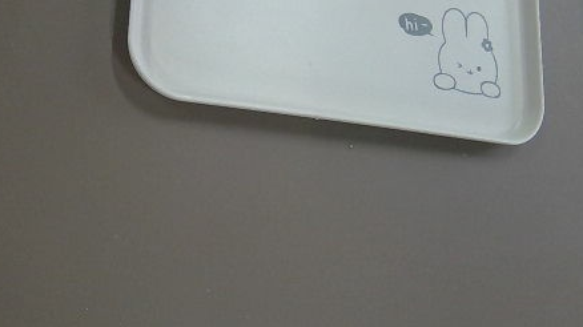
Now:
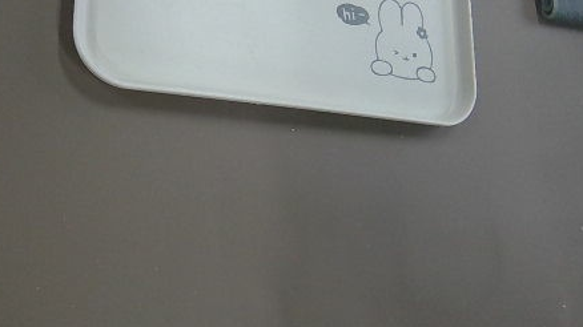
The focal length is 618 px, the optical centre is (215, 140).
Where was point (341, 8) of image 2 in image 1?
[403, 18]
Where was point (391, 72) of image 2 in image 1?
[455, 86]
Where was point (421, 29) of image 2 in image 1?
[486, 41]
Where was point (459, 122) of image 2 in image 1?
[525, 141]
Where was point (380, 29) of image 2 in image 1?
[443, 41]
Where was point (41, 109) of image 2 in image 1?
[93, 121]
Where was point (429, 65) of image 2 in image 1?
[494, 80]
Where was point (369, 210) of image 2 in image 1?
[428, 233]
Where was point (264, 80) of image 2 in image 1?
[322, 93]
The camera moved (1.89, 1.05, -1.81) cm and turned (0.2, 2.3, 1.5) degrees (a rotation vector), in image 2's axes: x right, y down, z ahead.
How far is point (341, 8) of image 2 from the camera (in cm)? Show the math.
Same point in image 1: (403, 18)
Lens distortion: small
With the camera's turn undone = (403, 18) rotated by (-0.2, -2.3, -1.5) degrees = (373, 17)
Disparity in x = 373 - 341 = 32 px
Pixels from centre = 373 - 215 = 158 px
Depth = (focal length · move right - pixels from centre · move ahead) / disparity = (618 · 1.89 - 158 · (-1.81)) / 32 = (1168.02 - (-285.98)) / 32 = 1454 / 32 = 45.4 cm
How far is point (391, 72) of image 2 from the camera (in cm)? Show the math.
Same point in image 1: (455, 86)
Lens distortion: small
With the camera's turn undone = (455, 86) rotated by (-0.2, -2.3, -1.5) degrees = (425, 83)
Disparity in x = 425 - 391 = 34 px
Pixels from centre = 425 - 215 = 210 px
Depth = (focal length · move right - pixels from centre · move ahead) / disparity = (618 · 1.89 - 210 · (-1.81)) / 34 = (1168.02 - (-380.1)) / 34 = 1548.12 / 34 = 45.5 cm
